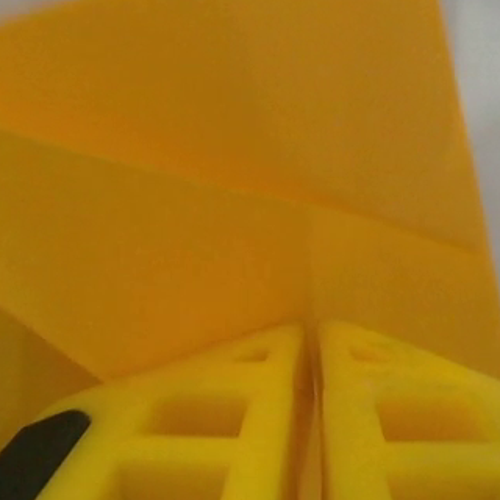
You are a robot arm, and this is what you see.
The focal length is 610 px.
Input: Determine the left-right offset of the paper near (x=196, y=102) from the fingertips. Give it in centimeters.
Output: 1.5 cm left
